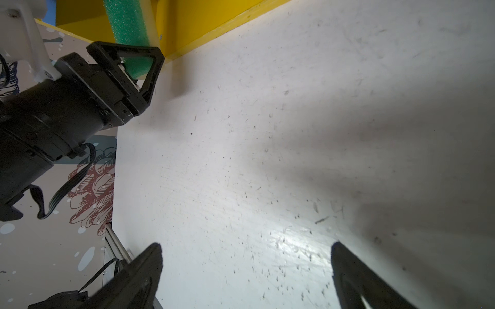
Q: Relative to where the hand is now, is the green sponge at (129, 14) left or right?
A: Left.
Q: In the gripper frame, what's the up/down move from the current aim to the green sponge at (129, 14)? [centimeters] A rough figure will do. Spell it out.
A: Thirteen centimetres up.
Q: how much further forward from fingertips to the green sponge at (129, 14)
[centimeters] A rough figure will do. Spell it out.
A: Nineteen centimetres.
